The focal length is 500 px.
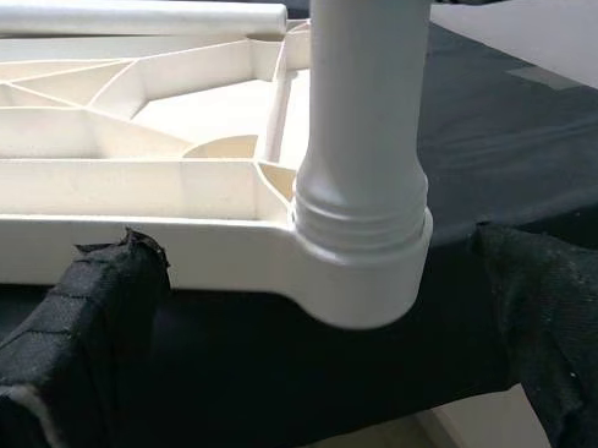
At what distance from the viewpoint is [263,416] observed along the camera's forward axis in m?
0.236

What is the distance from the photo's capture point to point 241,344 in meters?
0.212

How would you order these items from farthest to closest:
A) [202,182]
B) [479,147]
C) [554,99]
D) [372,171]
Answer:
[554,99]
[479,147]
[202,182]
[372,171]

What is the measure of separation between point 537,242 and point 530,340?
0.055 feet

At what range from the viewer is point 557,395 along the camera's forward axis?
0.249 feet

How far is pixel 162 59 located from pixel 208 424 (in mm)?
252

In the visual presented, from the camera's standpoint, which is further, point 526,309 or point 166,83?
point 166,83

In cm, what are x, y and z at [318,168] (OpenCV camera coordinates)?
(0.7, -2.0, 17.3)

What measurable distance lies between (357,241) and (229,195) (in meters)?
0.065

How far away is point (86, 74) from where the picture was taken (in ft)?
1.059

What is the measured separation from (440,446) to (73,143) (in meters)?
0.805

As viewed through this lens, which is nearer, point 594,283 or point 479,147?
point 594,283

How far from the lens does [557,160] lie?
29.5 cm

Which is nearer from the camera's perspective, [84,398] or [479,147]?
[84,398]

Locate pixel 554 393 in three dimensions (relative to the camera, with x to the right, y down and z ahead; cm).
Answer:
(3.9, 2.6, 7.7)

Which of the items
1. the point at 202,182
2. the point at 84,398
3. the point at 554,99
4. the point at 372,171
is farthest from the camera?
the point at 554,99

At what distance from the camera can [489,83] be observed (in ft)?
1.371

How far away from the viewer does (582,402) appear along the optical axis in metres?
0.071

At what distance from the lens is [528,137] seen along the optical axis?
32.3 centimetres

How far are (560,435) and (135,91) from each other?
32.8 cm

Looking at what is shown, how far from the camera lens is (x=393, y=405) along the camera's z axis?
0.856ft

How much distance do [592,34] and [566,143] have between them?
19.2 cm

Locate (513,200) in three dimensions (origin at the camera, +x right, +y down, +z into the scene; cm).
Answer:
(11.1, -1.2, 25.8)
